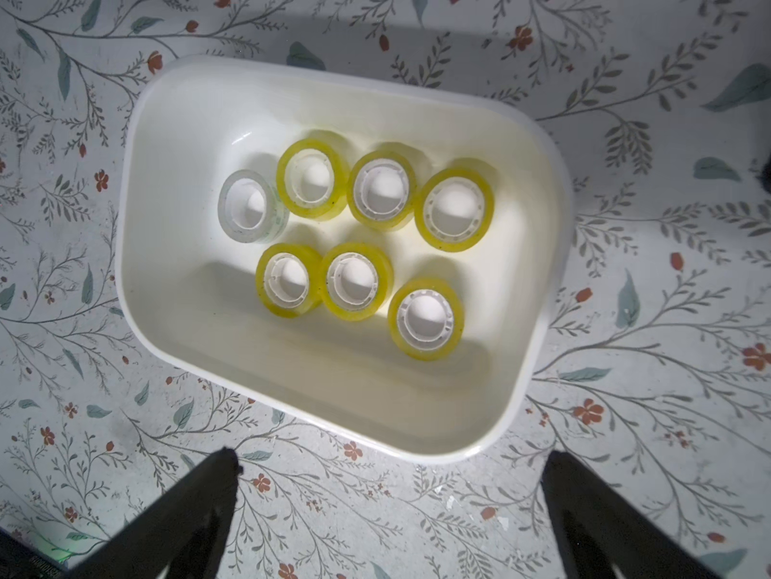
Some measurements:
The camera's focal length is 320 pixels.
To get the tool pointing straight at the yellow roll at (313, 172), which way do I go and by how much?
A) 6.0 cm right, 5.1 cm up
B) 6.0 cm left, 5.1 cm down
C) 6.0 cm right, 5.1 cm down
D) 6.0 cm left, 5.1 cm up
D

What's the distance between the gripper's fingertips and the yellow-tinted tape roll at (287, 278)?
A) 8.8 cm
B) 35.1 cm
C) 69.8 cm
D) 17.6 cm
D

From the fingertips, how far forward (along the gripper axis) is the yellow roll at (313, 172)?
A) 31.3 cm
B) 17.6 cm
C) 9.9 cm
B

